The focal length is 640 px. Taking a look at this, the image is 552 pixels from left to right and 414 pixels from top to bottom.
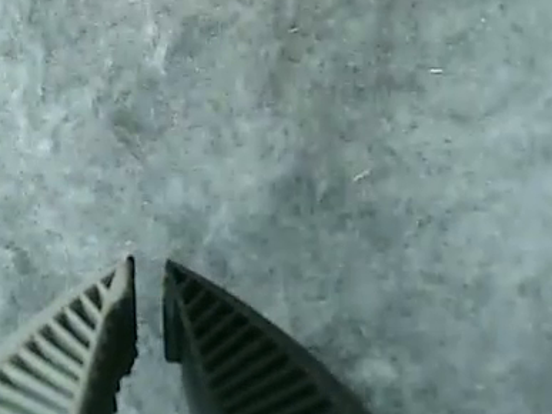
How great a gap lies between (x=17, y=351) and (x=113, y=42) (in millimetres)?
100

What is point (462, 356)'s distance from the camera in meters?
0.153

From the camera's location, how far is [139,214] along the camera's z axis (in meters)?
0.159

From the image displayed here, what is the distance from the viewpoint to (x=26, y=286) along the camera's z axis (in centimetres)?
15.3

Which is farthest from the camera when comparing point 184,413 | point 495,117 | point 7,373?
point 495,117

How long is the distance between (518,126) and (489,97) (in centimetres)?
1.0

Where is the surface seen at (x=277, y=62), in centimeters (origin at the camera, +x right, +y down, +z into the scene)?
(0.0, -3.9, 17.2)

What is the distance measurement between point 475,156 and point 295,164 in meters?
0.044

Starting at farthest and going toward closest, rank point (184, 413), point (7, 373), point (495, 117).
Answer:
point (495, 117) → point (184, 413) → point (7, 373)

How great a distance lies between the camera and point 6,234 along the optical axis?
0.156 meters

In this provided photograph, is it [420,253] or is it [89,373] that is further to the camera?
[420,253]

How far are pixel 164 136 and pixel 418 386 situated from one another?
0.086 m

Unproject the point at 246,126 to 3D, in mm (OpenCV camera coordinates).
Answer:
(-8, -21, 167)

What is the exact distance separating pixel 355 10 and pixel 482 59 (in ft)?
0.115

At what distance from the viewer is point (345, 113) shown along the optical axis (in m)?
0.169

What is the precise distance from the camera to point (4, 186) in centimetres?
16.0

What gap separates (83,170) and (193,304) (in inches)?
2.47

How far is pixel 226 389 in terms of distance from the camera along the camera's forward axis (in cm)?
9.8

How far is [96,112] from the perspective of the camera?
0.167 metres

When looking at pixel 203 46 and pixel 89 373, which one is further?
pixel 203 46

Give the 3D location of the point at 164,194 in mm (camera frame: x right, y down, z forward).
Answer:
(-28, -3, 161)

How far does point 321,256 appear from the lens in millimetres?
158
